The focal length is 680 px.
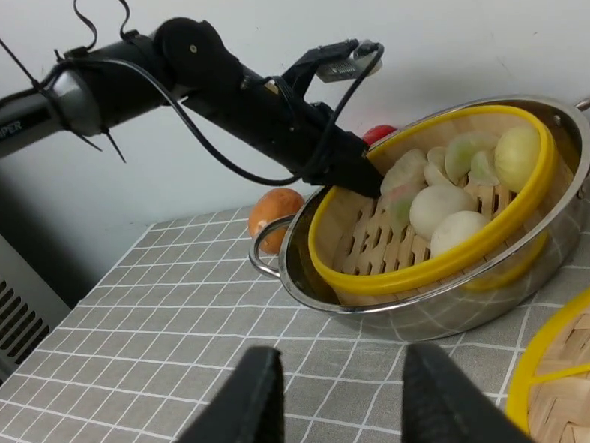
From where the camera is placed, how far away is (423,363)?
0.342 ft

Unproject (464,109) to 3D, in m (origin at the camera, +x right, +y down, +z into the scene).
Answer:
(0.148, -0.098, 0.590)

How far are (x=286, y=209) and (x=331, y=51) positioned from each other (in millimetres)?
187

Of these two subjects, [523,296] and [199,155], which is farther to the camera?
[199,155]

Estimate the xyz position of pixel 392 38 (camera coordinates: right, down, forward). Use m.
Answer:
(0.094, -0.176, 0.652)

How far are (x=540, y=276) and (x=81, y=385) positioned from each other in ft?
1.845

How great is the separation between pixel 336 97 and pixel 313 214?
144mm

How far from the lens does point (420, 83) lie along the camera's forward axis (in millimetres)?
672

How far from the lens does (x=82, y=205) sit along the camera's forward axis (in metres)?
1.156

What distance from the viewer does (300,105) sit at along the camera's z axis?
58.2 cm

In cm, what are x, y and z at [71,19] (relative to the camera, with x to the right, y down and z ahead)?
(-27.4, -24.7, 84.7)

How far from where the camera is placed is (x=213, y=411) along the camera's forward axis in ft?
0.302

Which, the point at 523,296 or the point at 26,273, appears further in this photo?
the point at 26,273

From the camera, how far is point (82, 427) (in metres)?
0.733

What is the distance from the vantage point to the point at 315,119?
58.8 cm

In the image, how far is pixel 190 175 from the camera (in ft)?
3.138

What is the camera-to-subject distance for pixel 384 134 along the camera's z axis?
71.9 centimetres

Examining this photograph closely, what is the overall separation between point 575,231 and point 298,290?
0.222 meters

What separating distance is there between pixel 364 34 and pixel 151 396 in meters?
0.421

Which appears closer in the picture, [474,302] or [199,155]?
[474,302]

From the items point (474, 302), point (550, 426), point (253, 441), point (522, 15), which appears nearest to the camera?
point (253, 441)

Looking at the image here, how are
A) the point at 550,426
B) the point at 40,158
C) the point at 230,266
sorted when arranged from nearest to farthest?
the point at 550,426 < the point at 230,266 < the point at 40,158

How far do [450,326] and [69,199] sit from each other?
0.841m
